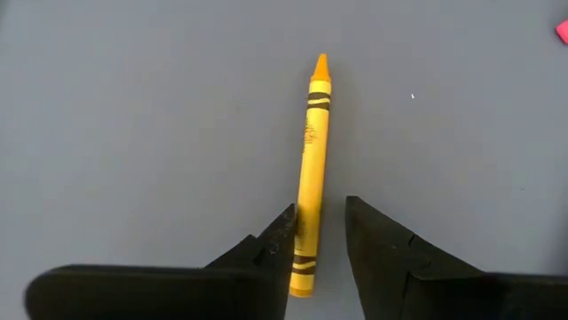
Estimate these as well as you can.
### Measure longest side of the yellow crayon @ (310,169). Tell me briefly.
close to 94 mm

